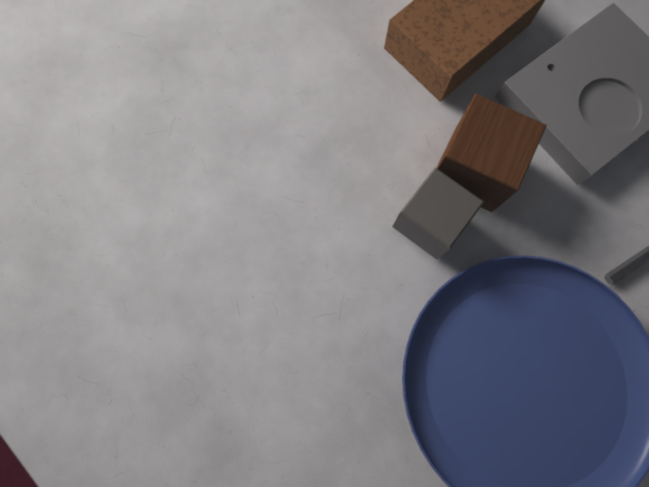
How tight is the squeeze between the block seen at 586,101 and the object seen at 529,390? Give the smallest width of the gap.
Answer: 68 mm
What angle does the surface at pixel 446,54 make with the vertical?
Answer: 90 degrees
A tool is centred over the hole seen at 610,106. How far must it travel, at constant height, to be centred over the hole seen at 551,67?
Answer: 53 mm
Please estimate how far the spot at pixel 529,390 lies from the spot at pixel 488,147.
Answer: 170 mm
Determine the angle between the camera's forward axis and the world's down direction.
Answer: 13 degrees
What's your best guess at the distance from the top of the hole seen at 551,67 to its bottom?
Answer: 5 mm
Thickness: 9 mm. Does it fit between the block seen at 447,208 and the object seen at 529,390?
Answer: yes
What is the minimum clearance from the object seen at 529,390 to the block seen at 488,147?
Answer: 37 mm
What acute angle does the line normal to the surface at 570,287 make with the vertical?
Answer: 20 degrees
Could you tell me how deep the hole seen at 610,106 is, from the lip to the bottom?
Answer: 4 mm
